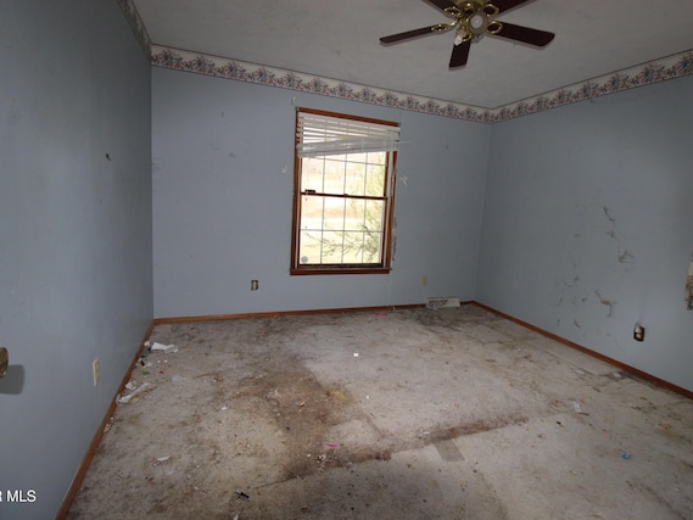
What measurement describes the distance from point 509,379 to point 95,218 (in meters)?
3.00

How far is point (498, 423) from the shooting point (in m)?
2.32

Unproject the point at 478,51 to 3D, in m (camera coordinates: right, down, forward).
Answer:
(1.10, -1.73, 3.06)

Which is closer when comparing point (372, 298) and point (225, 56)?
point (225, 56)

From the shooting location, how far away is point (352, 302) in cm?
453

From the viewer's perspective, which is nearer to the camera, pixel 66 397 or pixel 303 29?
pixel 66 397

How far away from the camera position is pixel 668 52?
2823mm

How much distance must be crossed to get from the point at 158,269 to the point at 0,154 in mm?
2810

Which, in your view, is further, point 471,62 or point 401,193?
point 401,193

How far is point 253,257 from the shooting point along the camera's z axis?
4.05 meters

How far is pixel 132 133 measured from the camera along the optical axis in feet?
9.28

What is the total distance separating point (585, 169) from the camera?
358 cm

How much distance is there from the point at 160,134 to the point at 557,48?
3540mm

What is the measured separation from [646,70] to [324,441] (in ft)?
12.6

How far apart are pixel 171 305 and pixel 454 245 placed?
345 cm

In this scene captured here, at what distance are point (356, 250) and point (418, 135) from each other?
1587mm

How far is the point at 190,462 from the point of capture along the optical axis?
1.91 metres

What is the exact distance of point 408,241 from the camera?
4.66m

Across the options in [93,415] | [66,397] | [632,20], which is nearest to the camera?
[66,397]

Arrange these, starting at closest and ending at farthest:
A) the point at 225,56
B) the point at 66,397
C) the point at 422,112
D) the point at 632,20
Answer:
1. the point at 66,397
2. the point at 632,20
3. the point at 225,56
4. the point at 422,112

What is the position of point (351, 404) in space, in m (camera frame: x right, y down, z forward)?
(0.04, 0.96, 2.47)

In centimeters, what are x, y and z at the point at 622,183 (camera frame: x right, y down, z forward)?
(248, -69, 324)

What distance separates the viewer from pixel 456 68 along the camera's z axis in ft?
11.4
